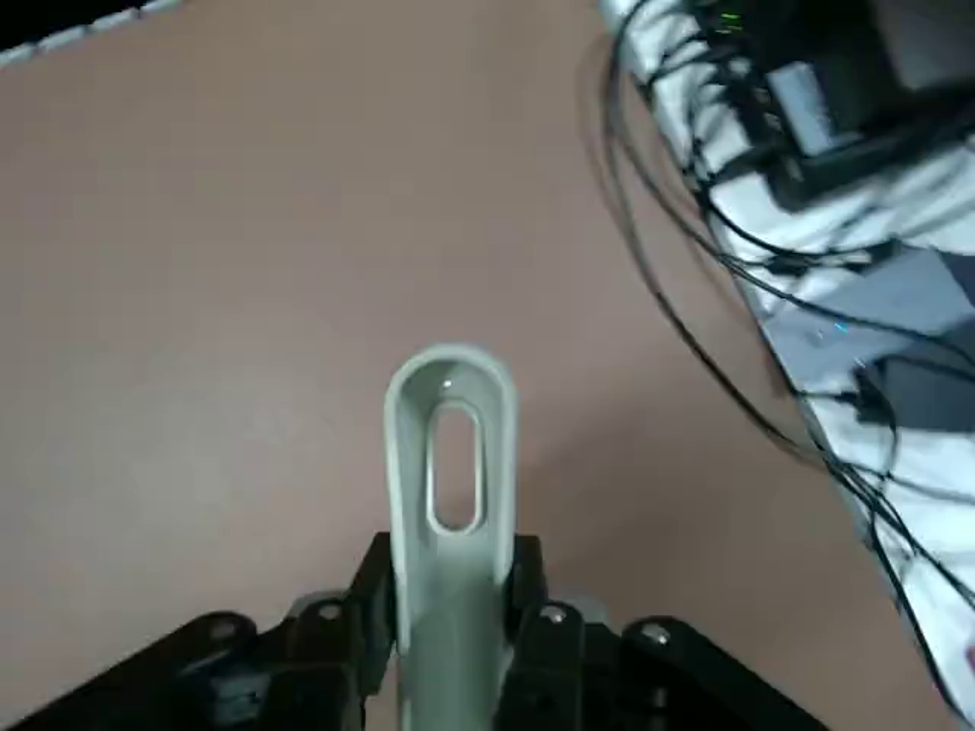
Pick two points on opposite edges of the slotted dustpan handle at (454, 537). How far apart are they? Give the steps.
Physical size ≈ 2.8 cm
Edge pixels: (392, 537), (512, 537)
Size in pixels = 512 - 392 = 120 px
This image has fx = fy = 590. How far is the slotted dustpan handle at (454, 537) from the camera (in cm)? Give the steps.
Distance from the camera = focal length · physical size / size in pixels = 590 · 2.8 / 120 = 13.8 cm
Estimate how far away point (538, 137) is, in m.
0.478
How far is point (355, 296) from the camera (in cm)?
45.0
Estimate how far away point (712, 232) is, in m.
0.488
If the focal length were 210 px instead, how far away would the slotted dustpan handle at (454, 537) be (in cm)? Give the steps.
Distance from the camera = focal length · physical size / size in pixels = 210 · 2.8 / 120 = 4.9 cm
